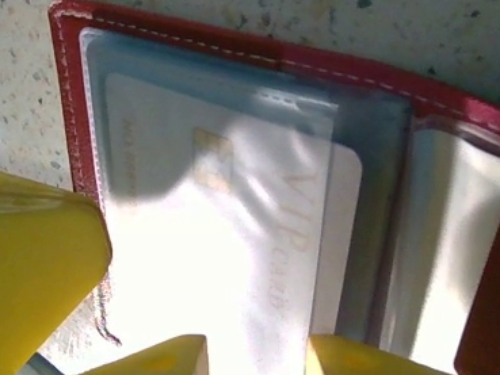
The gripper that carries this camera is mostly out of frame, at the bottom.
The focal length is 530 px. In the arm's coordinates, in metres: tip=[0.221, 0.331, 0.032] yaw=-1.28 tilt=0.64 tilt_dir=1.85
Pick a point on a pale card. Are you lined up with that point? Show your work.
Pale card: at (220, 240)
Spot straight below the gripper: (288, 327)
Offset right in the image ≈ -0.016 m
Offset up in the image ≈ 0.014 m
Image right, in the arm's axes = (cos(yaw), sin(yaw)) = (cos(-1.28), sin(-1.28)) = (0.287, -0.958)
Image up, in the arm's axes = (-sin(yaw), cos(yaw)) = (0.958, 0.287)
Move = offset right · image right + offset up · image up = -0.016 · (0.287, -0.958) + 0.014 · (0.958, 0.287) = (0.009, 0.019) m
Goal = tip + move = (0.221, 0.331) + (0.009, 0.019) = (0.230, 0.350) m
Distance to move = √(0.009² + 0.019²) = 0.021 m
Lined up (within 0.02 m)? 0.021 ≥ 0.02, so no
